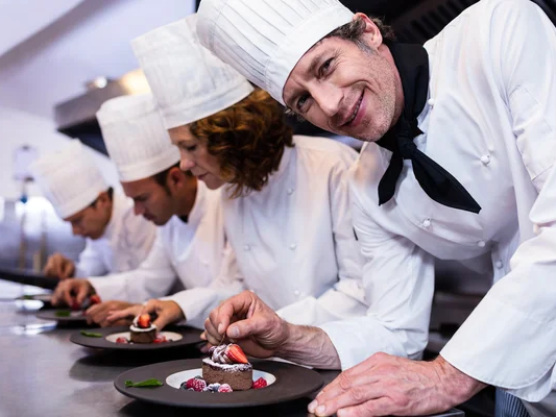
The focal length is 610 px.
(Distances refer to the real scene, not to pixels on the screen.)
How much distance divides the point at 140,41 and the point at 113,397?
141cm

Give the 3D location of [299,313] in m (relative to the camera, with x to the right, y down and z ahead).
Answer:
(0.06, 0.31, 1.78)

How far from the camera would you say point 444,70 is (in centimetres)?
139

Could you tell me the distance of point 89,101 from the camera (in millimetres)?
4575

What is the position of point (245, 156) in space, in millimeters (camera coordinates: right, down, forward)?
(-110, -176, 2069)

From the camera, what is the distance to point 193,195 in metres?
2.74

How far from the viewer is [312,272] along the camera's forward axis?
6.59ft

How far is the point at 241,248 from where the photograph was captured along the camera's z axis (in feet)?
7.29

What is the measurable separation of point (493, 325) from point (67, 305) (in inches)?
95.2

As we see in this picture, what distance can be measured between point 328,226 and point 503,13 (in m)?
0.94

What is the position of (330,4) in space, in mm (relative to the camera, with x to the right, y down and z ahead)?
(124, -484, 1435)

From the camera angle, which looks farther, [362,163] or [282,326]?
[362,163]

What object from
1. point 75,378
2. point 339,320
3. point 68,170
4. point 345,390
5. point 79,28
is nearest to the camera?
point 345,390

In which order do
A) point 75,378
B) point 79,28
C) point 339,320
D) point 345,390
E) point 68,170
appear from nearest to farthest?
point 345,390 → point 75,378 → point 339,320 → point 68,170 → point 79,28

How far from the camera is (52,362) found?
157 centimetres

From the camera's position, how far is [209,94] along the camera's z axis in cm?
209

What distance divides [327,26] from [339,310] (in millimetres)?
838

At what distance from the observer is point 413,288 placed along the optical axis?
158 cm

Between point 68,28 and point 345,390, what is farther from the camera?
point 68,28

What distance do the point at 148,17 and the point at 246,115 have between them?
3.89m

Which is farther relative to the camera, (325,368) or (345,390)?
(325,368)

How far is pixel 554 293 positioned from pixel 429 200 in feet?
1.55

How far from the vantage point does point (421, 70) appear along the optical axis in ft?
4.64
